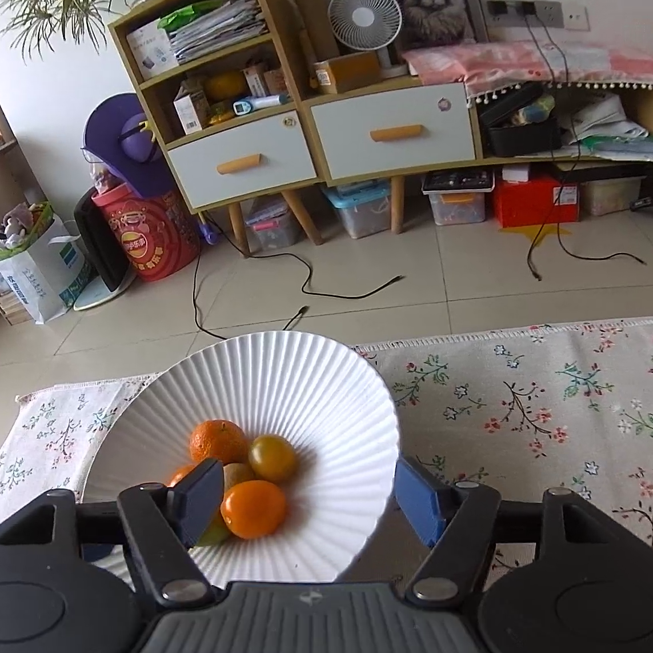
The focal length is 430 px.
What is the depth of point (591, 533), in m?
0.069
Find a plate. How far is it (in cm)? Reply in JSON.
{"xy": [313, 379], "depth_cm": 27.5}
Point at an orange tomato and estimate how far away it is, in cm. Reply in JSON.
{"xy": [254, 509], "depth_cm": 21.6}
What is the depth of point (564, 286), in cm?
77.6
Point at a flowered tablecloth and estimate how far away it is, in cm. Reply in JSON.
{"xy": [599, 436], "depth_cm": 21.5}
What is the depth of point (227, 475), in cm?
24.2
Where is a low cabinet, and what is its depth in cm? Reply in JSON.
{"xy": [370, 133], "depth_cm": 87.1}
